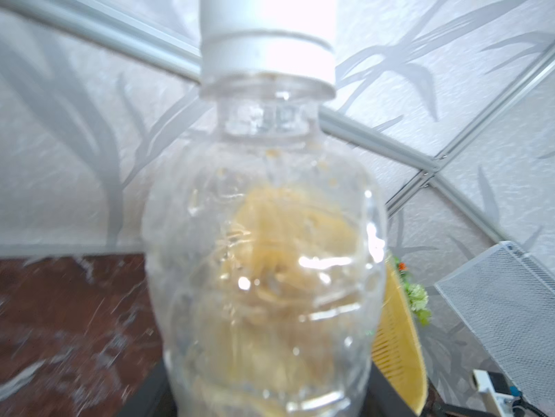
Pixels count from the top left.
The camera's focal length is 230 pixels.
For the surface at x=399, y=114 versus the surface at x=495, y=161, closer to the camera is the surface at x=399, y=114.
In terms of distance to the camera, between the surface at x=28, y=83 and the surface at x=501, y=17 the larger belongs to the surface at x=501, y=17.
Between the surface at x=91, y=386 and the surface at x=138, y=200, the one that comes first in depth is the surface at x=91, y=386.
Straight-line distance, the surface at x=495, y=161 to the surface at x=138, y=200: 87.9 cm.
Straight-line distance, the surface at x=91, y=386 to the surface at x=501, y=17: 90.8 cm.
